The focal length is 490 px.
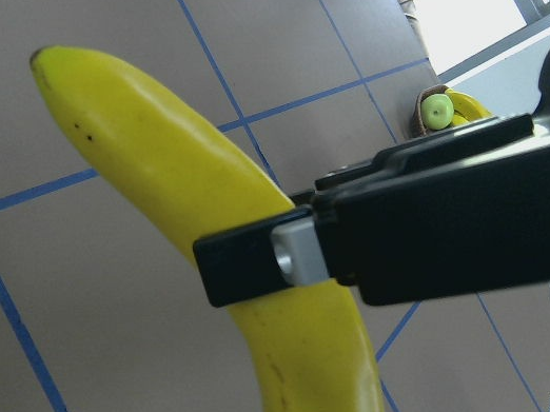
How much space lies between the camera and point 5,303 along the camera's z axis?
16.09 inches

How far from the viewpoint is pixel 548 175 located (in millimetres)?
103

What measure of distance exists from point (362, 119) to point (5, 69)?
0.647m

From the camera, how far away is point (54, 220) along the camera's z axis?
0.461 metres

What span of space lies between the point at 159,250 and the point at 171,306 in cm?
6.1

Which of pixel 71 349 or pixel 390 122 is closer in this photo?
pixel 71 349

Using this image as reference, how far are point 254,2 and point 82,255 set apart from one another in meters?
0.553

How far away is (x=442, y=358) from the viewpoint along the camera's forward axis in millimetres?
855

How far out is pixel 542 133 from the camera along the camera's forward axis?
126mm

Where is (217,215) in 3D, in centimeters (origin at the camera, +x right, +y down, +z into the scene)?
(-1.8, 0.3, 15.4)

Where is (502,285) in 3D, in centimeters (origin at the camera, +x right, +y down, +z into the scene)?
(5.0, 1.7, 11.1)

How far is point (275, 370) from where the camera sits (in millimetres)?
159

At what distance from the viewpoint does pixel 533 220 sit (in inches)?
4.18

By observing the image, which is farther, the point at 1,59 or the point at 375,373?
the point at 1,59

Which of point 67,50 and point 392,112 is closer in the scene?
point 67,50

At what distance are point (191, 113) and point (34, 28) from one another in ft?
1.460

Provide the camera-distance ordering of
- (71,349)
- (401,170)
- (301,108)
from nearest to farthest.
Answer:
(401,170) < (71,349) < (301,108)

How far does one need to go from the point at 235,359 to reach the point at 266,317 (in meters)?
0.427

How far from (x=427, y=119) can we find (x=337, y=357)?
100.7 centimetres

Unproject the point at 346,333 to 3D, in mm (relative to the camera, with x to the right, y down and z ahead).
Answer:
(23, 41, 159)

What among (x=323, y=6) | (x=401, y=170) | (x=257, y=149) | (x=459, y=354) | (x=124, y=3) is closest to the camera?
(x=401, y=170)

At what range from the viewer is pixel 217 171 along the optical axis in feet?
0.515

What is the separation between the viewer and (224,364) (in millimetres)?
545
